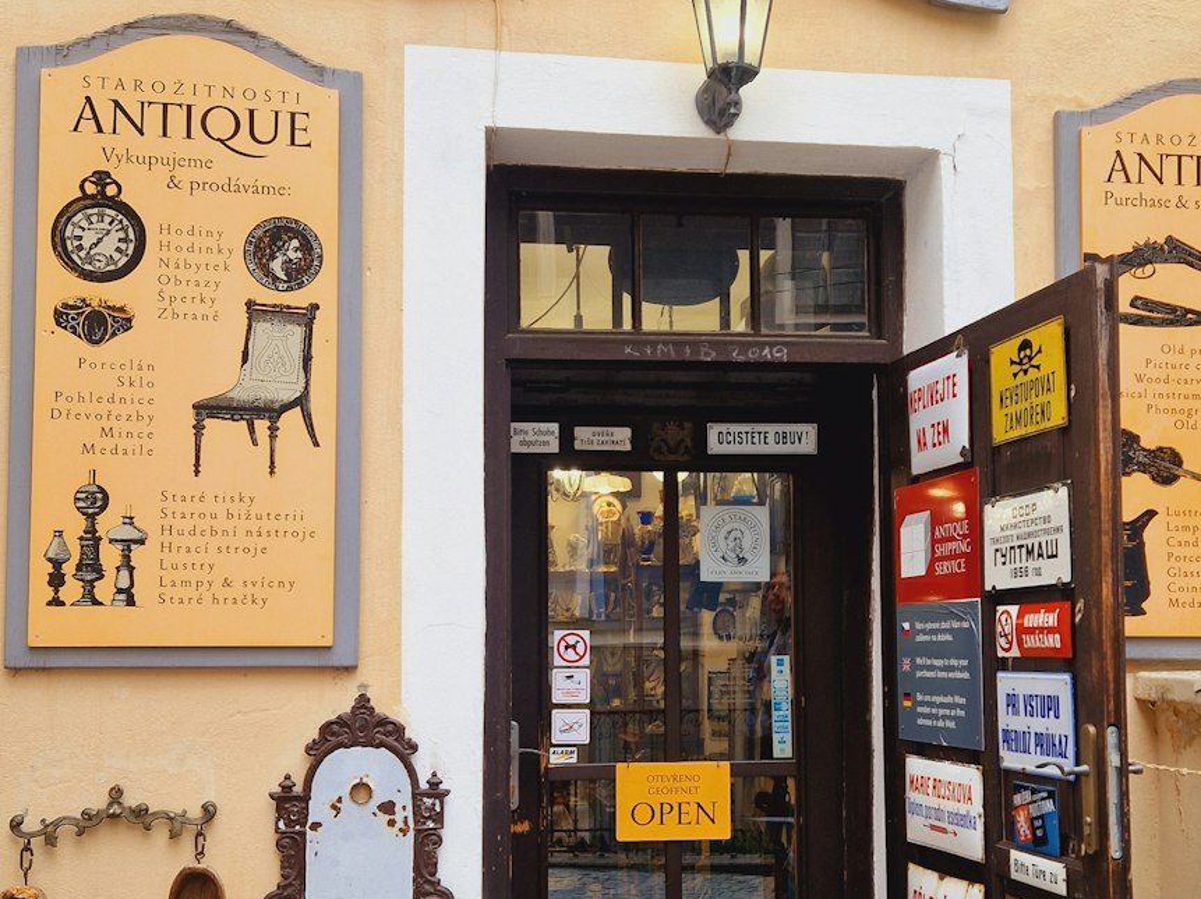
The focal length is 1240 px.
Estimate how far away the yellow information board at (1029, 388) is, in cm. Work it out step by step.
Opposite edges: (1025, 330), (1031, 437)
True size ≈ 25.3 cm
Size in the image = √((1031 − 1025)² + (437 − 330)²) = 107 px
Distance = focal length × true size / size in the image = 1240 × 25.3 / 107 = 293.2 cm
